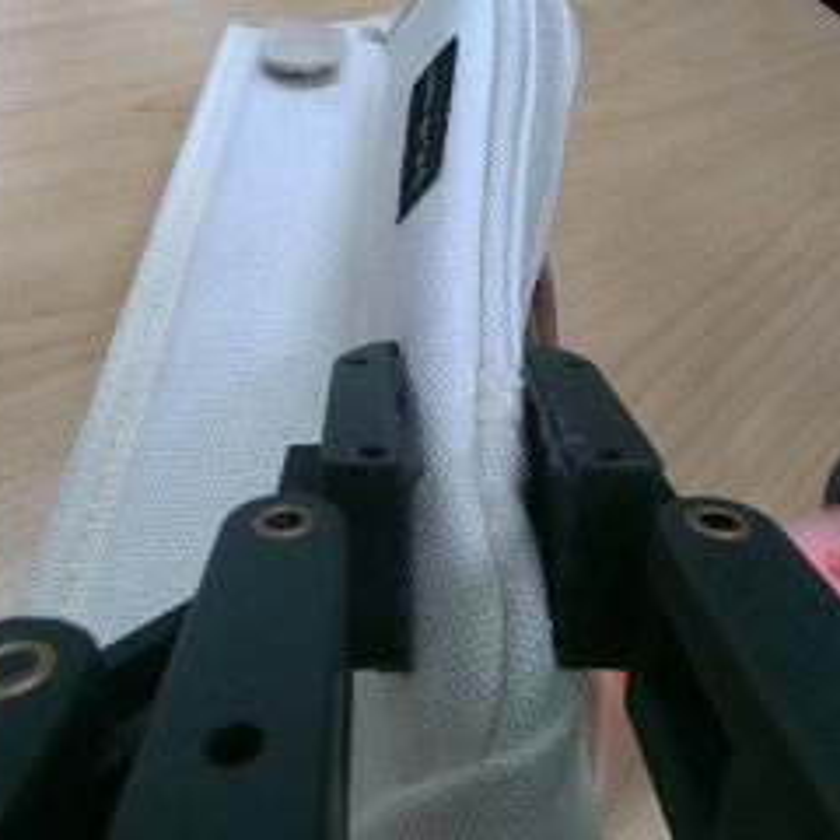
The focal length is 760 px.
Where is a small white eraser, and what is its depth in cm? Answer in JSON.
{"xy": [302, 47], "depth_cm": 24.6}
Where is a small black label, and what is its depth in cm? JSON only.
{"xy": [428, 124], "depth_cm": 14.7}
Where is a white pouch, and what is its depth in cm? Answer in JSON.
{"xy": [292, 211], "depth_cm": 21.3}
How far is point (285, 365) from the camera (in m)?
0.186
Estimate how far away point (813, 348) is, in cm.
28.1
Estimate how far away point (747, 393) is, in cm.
25.4
